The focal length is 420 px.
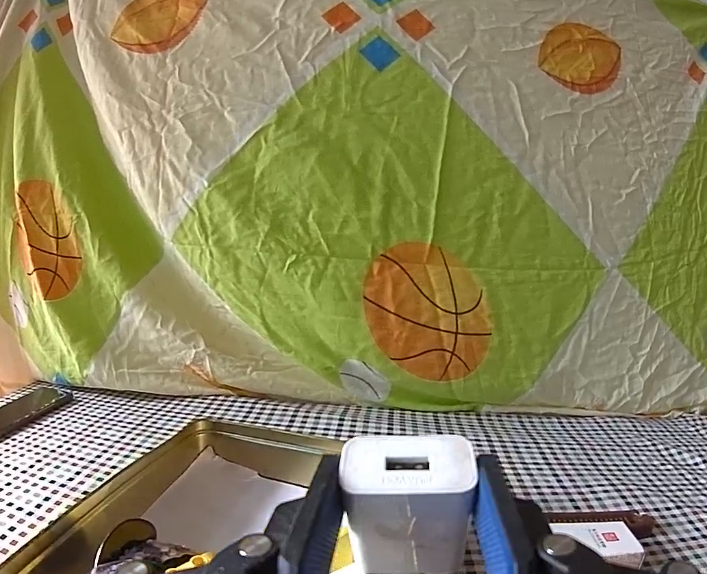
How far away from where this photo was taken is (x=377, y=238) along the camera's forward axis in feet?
1.518

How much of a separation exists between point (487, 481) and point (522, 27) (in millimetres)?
566

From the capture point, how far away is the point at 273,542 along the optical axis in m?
0.074

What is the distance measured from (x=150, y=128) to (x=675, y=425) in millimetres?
809

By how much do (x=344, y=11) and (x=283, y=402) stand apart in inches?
19.54

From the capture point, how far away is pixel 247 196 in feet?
1.501

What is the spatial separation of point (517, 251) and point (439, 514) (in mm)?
416

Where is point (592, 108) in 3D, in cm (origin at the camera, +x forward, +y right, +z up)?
(45.4, 30.0, 25.3)

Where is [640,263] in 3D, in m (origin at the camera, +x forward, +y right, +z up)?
(0.466, 0.379, 0.047)

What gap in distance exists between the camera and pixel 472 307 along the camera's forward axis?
469 mm

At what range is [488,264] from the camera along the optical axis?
466 millimetres

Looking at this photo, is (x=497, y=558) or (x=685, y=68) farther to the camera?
(x=685, y=68)

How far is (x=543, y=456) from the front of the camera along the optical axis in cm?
38.3

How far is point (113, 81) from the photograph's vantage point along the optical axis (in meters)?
0.437

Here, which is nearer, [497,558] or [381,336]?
[497,558]

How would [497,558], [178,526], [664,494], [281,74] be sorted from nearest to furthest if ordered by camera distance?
[497,558] → [178,526] → [664,494] → [281,74]

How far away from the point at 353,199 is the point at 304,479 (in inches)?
11.58

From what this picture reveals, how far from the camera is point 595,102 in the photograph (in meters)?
0.454

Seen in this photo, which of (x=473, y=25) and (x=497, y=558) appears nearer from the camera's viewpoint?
(x=497, y=558)

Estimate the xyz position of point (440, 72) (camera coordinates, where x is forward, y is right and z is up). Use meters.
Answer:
(0.450, 0.094, 0.263)

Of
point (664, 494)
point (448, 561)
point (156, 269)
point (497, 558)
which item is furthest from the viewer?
point (156, 269)

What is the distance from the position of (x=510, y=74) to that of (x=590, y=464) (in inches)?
18.45

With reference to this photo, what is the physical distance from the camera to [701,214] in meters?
0.459
